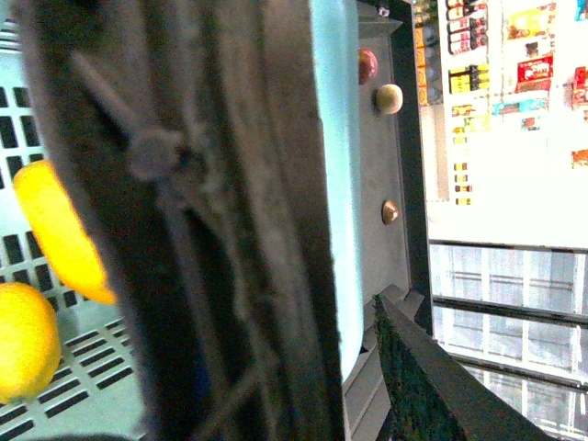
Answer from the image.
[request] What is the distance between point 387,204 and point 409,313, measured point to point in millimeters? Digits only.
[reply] 341
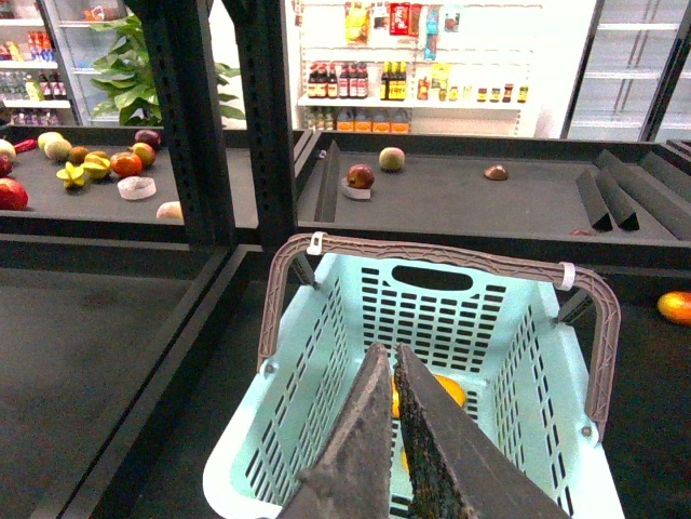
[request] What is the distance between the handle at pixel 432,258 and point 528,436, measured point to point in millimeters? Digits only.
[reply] 225
